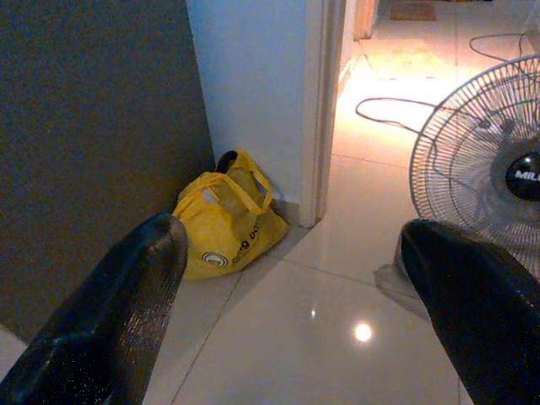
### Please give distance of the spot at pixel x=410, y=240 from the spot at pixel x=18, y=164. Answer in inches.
Roughly 23.3 in in a straight line.

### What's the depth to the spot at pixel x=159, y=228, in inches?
The spot at pixel x=159, y=228 sits about 3.4 in away.

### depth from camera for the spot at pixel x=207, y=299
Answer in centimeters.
About 88.1 cm.

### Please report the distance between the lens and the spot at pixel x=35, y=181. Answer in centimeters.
54.4 cm, roughly.

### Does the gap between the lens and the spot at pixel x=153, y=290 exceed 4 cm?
yes

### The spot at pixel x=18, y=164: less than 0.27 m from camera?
no

